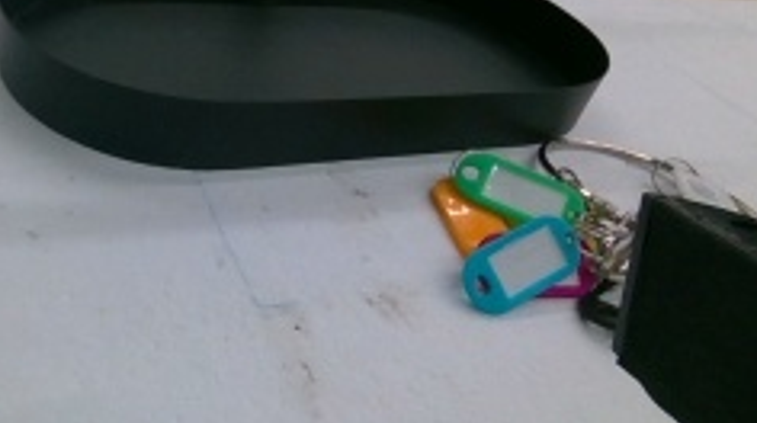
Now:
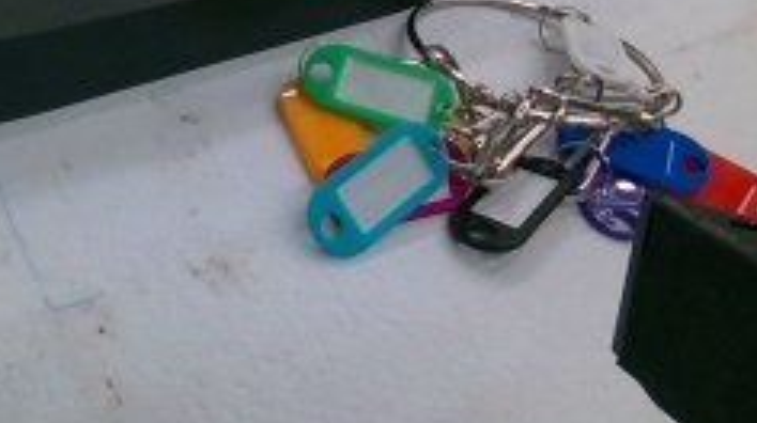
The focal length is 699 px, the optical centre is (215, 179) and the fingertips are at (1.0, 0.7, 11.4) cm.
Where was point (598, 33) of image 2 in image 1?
[707, 184]
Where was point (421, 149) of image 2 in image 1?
[558, 239]
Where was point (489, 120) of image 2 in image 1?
[612, 230]
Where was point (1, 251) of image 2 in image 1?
[218, 258]
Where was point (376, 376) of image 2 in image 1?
[521, 405]
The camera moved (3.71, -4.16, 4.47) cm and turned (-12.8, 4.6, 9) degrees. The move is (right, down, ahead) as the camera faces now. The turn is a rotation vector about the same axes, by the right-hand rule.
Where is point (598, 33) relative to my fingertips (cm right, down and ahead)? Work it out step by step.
Match in image 1: (707, 184)
Lens distortion: small
Without the rotation = (707, 184) rotated by (12.8, -4.6, -9) degrees = (626, -43)
Disparity in y = -43 − 33 = -76 px
Pixels from centre = -43 − 179 = -222 px
Depth = (focal length × move down − pixels from centre × move ahead) ÷ disparity = (699 × (-4.16) − (-222) × 4.47) ÷ (-76) = (-2907.84 − (-992.34)) ÷ (-76) = -1915.5 ÷ (-76) = 25.2 cm
Right of the camera = (x − centre x) × depth ÷ focal length = (598 − 215) × 25.2 ÷ 699 = 13.8 cm
Down from the camera = (y − centre y) × depth ÷ focal length = (33 − 179) × 25.2 ÷ 699 = -5.3 cm
Offset = (right, down, depth) − fingertips = (13.8, -5.3, 25.2) − (1.0, 0.7, 11.4) = (12.8, -6.0, 13.8) cm
Between the fingers? no
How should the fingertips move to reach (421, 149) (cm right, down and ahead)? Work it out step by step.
Match in image 1: (558, 239)
Lens distortion: small
Without the rotation = (558, 239) rotated by (12.8, -4.6, -9) degrees = (488, 34)
Disparity in y = 34 − 149 = -115 px
Pixels from centre = 34 − 179 = -145 px
Depth = (focal length × move down − pixels from centre × move ahead) ÷ disparity = (699 × (-4.16) − (-145) × 4.47) ÷ (-115) = (-2907.84 − (-648.15)) ÷ (-115) = -2259.69 ÷ (-115) = 19.6 cm
Right of the camera = (x − centre x) × depth ÷ focal length = (421 − 215) × 19.6 ÷ 699 = 5.8 cm
Down from the camera = (y − centre y) × depth ÷ focal length = (149 − 179) × 19.6 ÷ 699 = -0.8 cm
Offset = (right, down, depth) − fingertips = (5.8, -0.8, 19.6) − (1.0, 0.7, 11.4) = (4.8, -1.5, 8.2) cm
Between the fingers? no
